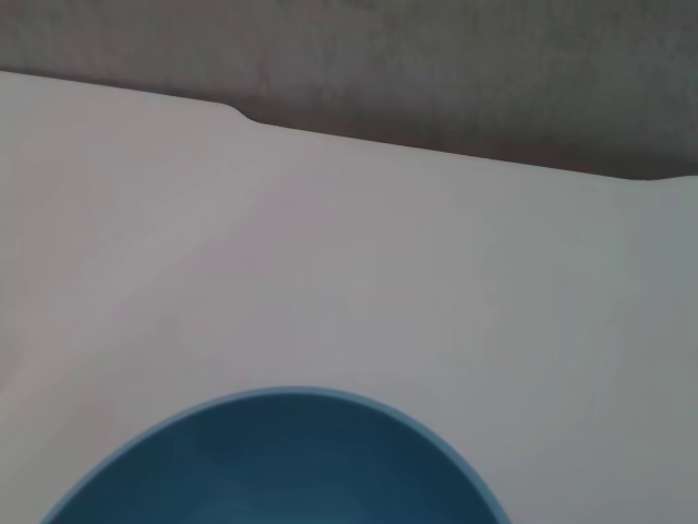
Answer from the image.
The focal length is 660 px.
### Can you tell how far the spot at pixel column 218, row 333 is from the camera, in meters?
Roughly 0.372 meters from the viewpoint.

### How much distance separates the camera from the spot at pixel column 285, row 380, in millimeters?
Roughly 341 millimeters.

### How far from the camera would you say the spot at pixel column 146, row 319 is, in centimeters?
Maybe 38.6 centimeters.

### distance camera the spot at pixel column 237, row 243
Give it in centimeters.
Somewhere near 44.4 centimeters.

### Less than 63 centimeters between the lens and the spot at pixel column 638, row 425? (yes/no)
yes

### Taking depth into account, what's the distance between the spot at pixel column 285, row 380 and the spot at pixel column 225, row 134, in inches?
I get 12.1 inches.

